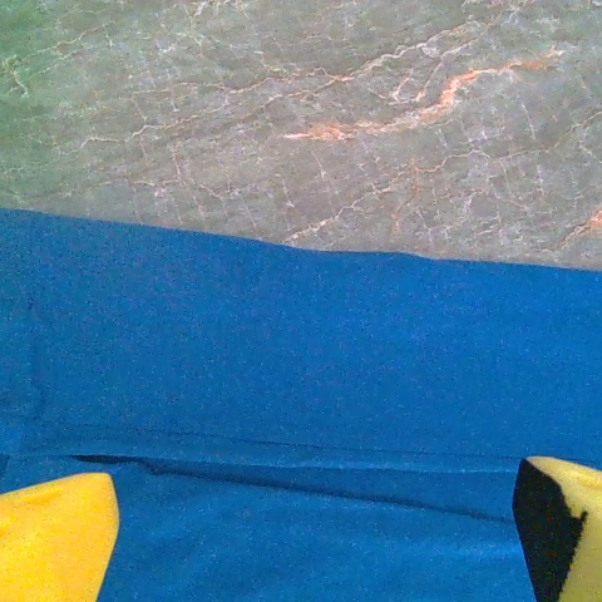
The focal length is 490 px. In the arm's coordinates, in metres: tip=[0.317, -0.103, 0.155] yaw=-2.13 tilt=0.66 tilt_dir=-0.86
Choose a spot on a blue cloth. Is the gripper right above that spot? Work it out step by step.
Blue cloth: pixel (311, 423)
Spot straight below the gripper: (250, 428)
Gap right in the picture ≈ 0.029 m
Gap up in the picture ≈ 0.001 m
Picture right, in the arm's axes = (cos(yaw), sin(yaw)) = (cos(-2.13), sin(-2.13)) = (-0.531, -0.848)
Picture up, in the arm's axes = (-sin(yaw), cos(yaw)) = (0.848, -0.531)
Move = gap right × picture right + gap up × picture up = 0.029 × (-0.531, -0.848) + 0.001 × (0.848, -0.531) = (-0.015, -0.025) m
Goal = tip + move = (0.317, -0.103) + (-0.015, -0.025) = (0.302, -0.128) m
Length of the move = √((-0.015)² + (-0.025)²) = 0.029 m
Lined up (within 0.02 m)? 0.029 ≥ 0.02, so no
